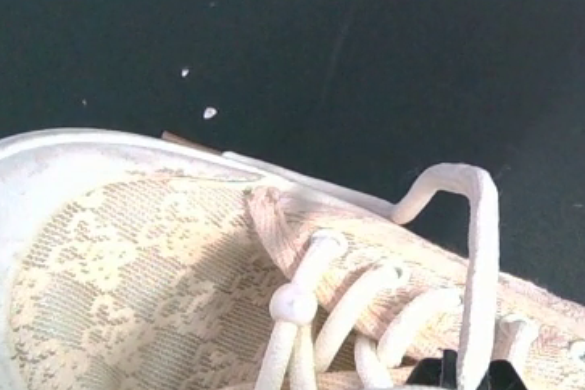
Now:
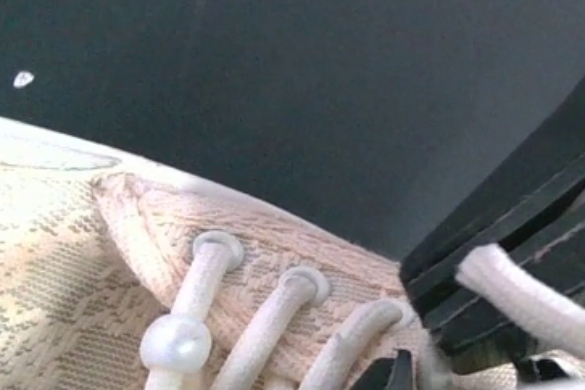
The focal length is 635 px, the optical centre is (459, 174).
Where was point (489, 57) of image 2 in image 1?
[577, 92]
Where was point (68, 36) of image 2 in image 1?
[240, 82]
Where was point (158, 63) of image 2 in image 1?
[303, 101]
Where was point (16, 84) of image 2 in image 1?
[205, 116]
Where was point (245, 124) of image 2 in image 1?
[367, 147]
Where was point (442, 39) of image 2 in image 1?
[534, 78]
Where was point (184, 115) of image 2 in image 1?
[320, 139]
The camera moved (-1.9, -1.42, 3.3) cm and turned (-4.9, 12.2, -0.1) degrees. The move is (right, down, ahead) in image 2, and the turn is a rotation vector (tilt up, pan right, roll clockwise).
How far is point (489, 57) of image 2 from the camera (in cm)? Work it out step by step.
In image 1: (577, 92)
Lens distortion: small
With the camera's turn undone = (577, 92) rotated by (4.9, -12.2, 0.1) degrees = (441, 38)
Shift in x = 441 - 489 = -48 px
Pixels from centre = 441 - 459 = -18 px
Depth = (focal length · move right - pixels from centre · move ahead) / shift = (635 · (-1.9) - (-18) · 3.3) / (-48) = (-1206.5 - (-59.4)) / (-48) = -1147.1 / (-48) = 23.9 cm
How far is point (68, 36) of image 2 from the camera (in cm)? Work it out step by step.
In image 1: (240, 82)
Lens distortion: small
With the camera's turn undone = (240, 82) rotated by (4.9, -12.2, 0.1) degrees = (68, 12)
Shift in y = 12 - 36 = -24 px
Pixels from centre = 12 - 174 = -162 px
Depth = (focal length · move down - pixels from centre · move ahead) / shift = (635 · (-1.42) - (-162) · 3.3) / (-24) = (-901.7 - (-534.6)) / (-24) = -367.1 / (-24) = 15.3 cm
